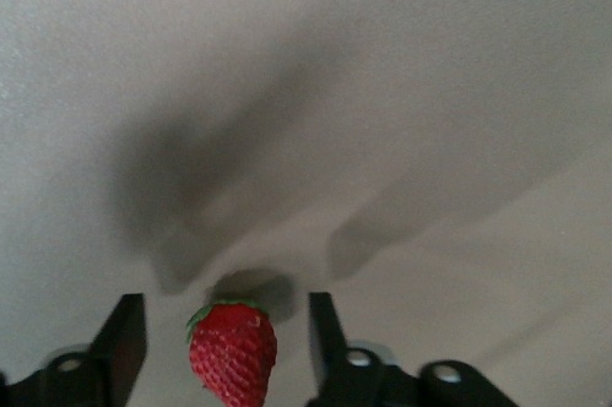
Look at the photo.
Based on the wrist camera, what up or down move of the end effector aligns it with the strawberry, in cm? Reply in plain English. Moving 0.7 cm down aligns it.
How far should the hand move laterally to line up with the strawberry, in cm? Reply in plain English. Roughly 0.2 cm right for the strawberry.
